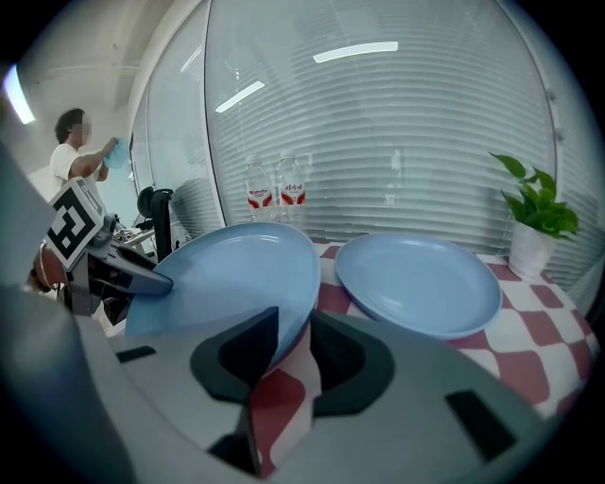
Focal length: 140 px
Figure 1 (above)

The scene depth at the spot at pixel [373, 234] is 10.8in.
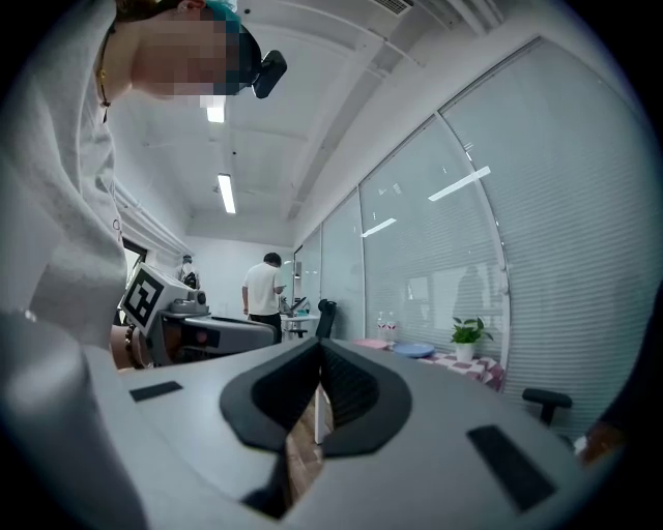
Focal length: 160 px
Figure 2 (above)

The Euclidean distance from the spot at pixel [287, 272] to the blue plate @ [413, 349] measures 141.1in.
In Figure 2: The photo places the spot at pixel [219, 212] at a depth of 141.8in.
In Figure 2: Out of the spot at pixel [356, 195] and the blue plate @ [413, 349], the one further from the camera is the spot at pixel [356, 195].
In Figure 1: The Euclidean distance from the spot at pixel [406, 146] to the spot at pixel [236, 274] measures 15.5in.
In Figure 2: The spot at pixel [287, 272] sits 158.7in from the camera.
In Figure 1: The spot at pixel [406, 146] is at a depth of 8.7in.
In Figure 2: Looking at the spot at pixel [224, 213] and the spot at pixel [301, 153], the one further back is the spot at pixel [224, 213].
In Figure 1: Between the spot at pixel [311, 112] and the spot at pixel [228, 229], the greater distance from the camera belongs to the spot at pixel [311, 112].
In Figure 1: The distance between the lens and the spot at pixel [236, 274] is 6.9in.
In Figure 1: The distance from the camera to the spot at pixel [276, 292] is 5.8in.
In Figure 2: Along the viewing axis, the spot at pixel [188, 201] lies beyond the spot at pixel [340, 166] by 32.9in.
